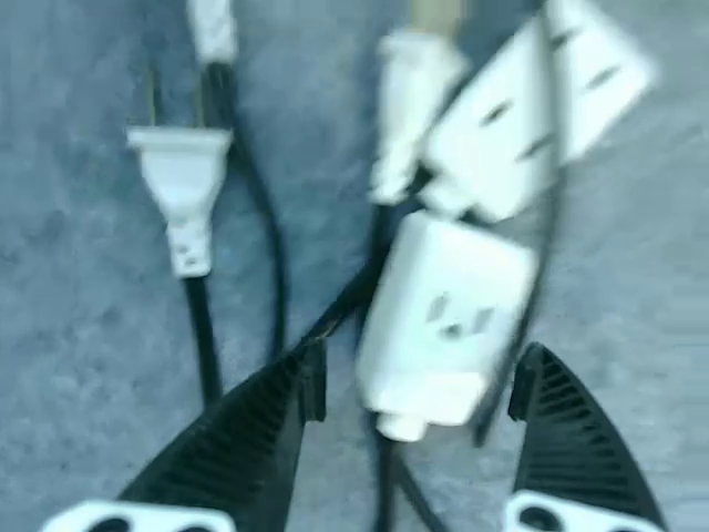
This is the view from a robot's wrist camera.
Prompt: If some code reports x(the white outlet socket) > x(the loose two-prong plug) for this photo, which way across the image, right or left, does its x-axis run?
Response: right

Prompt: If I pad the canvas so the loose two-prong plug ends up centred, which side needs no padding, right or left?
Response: right

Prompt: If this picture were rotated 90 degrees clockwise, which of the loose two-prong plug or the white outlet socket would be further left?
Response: the white outlet socket

